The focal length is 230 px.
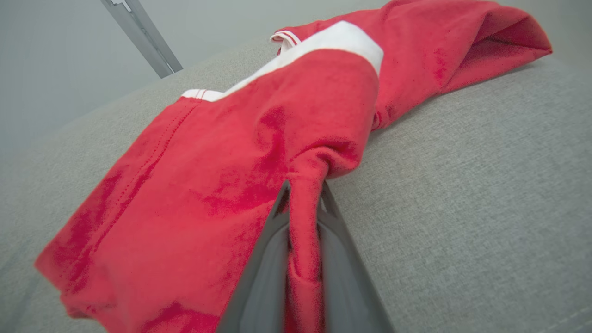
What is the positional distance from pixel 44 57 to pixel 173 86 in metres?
0.53

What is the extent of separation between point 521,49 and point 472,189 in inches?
5.44

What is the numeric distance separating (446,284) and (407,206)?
1.74 inches

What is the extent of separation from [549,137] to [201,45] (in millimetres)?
692

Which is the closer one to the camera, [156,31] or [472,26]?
[472,26]

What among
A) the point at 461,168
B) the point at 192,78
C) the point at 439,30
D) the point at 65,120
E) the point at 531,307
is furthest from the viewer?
the point at 65,120

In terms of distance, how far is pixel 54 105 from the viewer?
1.953 ft

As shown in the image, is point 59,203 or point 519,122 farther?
point 59,203

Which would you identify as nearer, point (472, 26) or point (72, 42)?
point (472, 26)

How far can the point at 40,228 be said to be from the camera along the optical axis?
0.20 meters

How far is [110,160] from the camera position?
0.755 ft

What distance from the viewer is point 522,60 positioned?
17.2cm

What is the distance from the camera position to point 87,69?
56.3 cm

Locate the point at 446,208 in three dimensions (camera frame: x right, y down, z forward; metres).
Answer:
(0.088, 0.024, 0.131)

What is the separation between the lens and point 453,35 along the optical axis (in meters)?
0.17

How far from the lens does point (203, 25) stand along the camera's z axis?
572 mm

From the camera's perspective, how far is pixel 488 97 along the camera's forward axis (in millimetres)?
167

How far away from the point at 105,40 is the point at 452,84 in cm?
72.8

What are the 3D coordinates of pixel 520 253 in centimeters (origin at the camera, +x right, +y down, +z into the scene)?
(11.3, 4.4, 11.0)

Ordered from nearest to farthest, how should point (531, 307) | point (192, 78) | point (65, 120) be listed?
point (531, 307) → point (192, 78) → point (65, 120)

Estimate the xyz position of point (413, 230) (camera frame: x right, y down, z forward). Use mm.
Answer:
(68, 37, 130)

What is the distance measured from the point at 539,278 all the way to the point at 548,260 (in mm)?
11

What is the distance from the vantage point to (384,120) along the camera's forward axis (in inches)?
6.08
